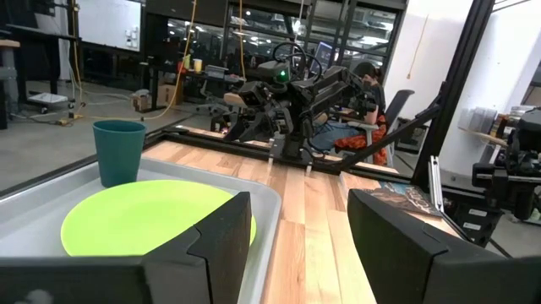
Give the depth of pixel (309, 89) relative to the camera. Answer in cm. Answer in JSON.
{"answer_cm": 69.4}
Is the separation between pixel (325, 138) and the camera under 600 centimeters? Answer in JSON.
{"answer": true}
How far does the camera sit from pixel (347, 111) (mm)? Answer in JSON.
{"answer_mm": 2246}
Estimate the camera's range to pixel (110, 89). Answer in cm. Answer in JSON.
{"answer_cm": 509.5}
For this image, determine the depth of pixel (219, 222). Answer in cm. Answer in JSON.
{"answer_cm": 7.6}
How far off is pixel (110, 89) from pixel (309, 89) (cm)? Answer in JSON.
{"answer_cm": 551.6}
